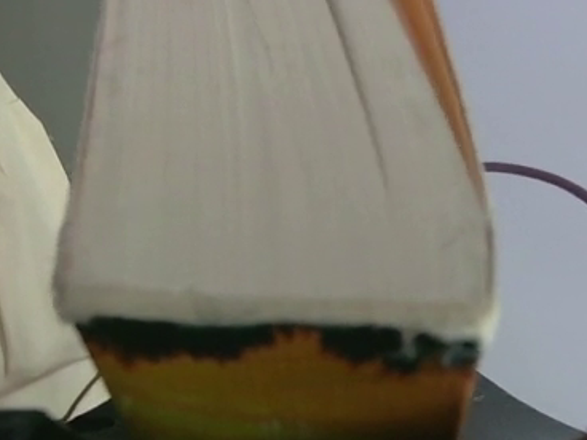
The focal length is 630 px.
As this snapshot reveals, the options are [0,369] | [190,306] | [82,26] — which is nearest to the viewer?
[190,306]

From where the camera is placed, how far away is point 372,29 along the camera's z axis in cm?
6.7

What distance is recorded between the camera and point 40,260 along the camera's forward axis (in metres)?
0.41

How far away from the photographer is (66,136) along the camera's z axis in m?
0.56

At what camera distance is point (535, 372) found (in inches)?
29.74

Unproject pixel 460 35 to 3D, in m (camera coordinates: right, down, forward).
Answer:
(0.227, -0.251, 0.841)

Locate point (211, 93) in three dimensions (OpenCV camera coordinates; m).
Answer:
(-0.008, -0.012, 0.062)

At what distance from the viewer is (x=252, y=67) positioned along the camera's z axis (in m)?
0.06

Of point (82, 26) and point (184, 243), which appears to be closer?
point (184, 243)

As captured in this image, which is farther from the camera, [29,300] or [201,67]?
[29,300]

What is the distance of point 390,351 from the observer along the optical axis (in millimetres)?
53

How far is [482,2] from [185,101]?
0.88 metres

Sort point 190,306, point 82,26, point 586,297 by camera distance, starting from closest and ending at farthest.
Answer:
point 190,306
point 82,26
point 586,297

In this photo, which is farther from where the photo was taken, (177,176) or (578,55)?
(578,55)

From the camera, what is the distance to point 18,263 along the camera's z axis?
381 mm

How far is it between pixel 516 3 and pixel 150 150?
2.907ft

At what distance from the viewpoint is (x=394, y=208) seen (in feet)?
0.19

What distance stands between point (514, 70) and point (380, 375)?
84.5 cm

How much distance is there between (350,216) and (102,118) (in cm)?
2.5

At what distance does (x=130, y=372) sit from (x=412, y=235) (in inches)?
1.10

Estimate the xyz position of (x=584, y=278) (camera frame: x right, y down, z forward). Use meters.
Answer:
(0.365, 0.073, 0.766)

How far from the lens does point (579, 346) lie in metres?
0.75
